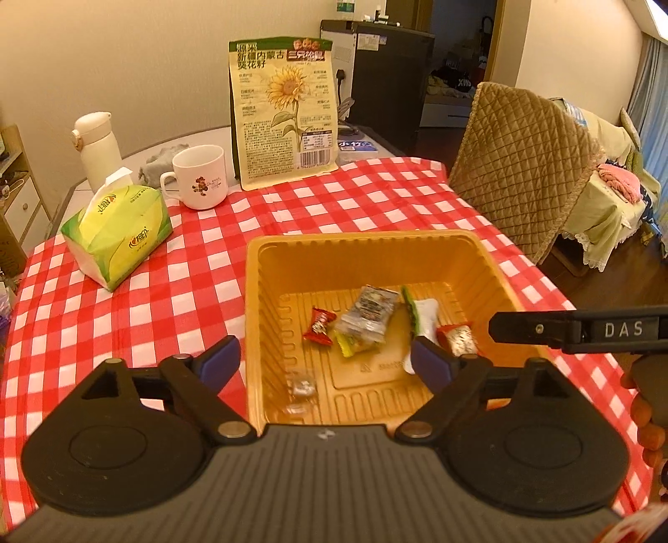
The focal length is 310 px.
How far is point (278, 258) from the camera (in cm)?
32.9
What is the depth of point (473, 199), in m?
0.903
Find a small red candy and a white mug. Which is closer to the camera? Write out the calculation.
Small red candy: pixel (321, 317), depth ~ 31.1 cm
White mug: pixel (198, 172), depth ~ 41.3 cm
Depths: 31.1 < 41.3
Answer: small red candy
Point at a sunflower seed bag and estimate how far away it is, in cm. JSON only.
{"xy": [284, 102], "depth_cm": 47.8}
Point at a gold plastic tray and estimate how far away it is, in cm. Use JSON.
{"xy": [293, 274], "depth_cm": 34.2}
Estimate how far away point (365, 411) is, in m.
0.261
